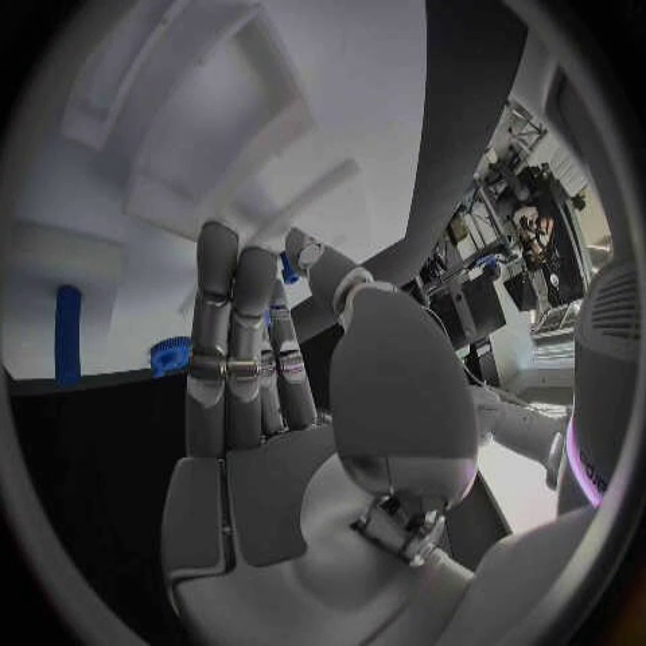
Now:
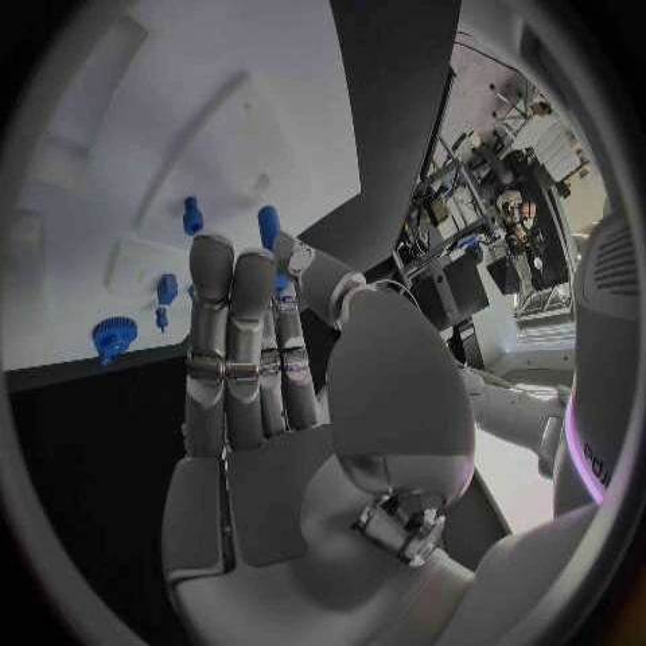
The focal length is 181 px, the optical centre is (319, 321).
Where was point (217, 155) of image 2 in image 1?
[313, 214]
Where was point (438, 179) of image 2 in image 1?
[459, 201]
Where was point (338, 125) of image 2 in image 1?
[401, 192]
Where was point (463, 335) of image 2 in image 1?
[480, 352]
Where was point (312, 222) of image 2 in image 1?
[362, 259]
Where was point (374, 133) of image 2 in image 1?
[423, 194]
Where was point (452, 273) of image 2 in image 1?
[471, 292]
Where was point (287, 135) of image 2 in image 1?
[365, 201]
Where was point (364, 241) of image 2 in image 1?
[396, 269]
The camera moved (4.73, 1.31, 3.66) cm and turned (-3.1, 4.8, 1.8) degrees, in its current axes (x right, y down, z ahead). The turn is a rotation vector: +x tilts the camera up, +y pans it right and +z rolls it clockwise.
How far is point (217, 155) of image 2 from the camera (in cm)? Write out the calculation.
In image 1: (313, 214)
Lens distortion: too large to triangulate
Estimated depth ≈ 8.4 cm
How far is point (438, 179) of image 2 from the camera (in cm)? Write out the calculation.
In image 1: (459, 201)
Lens distortion: too large to triangulate
Estimated depth ≈ 83.9 cm
